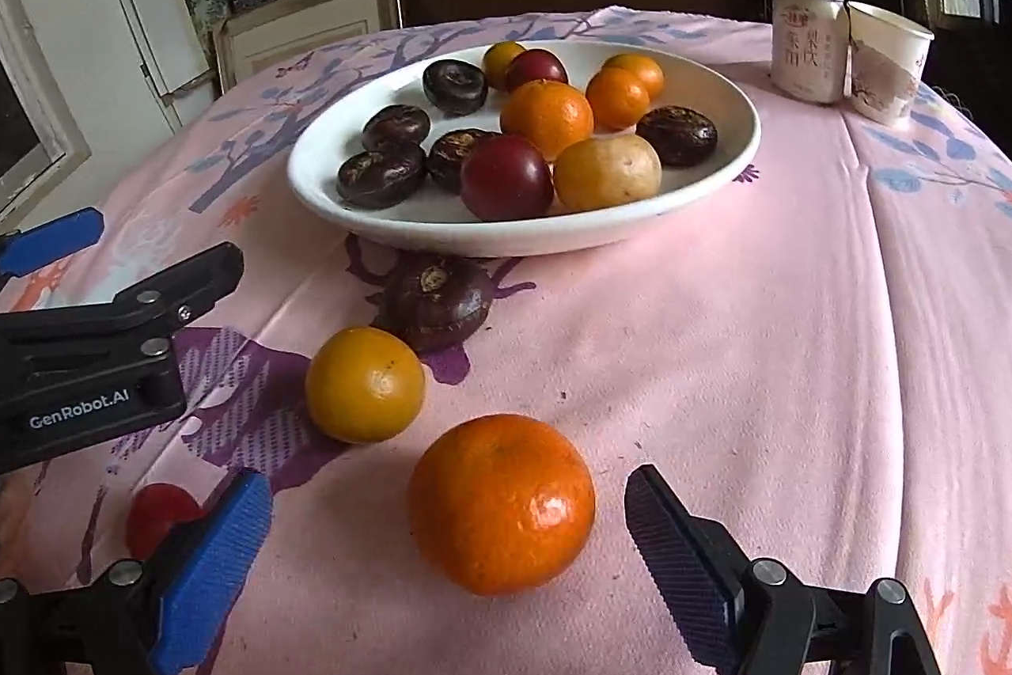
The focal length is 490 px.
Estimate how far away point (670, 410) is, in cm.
14.0
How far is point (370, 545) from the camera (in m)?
0.132
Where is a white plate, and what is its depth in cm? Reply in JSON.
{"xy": [330, 149], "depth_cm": 27.3}
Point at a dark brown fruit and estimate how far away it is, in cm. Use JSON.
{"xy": [682, 134], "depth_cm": 20.0}
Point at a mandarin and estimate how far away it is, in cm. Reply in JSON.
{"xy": [502, 498], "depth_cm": 9.7}
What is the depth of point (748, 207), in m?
0.194
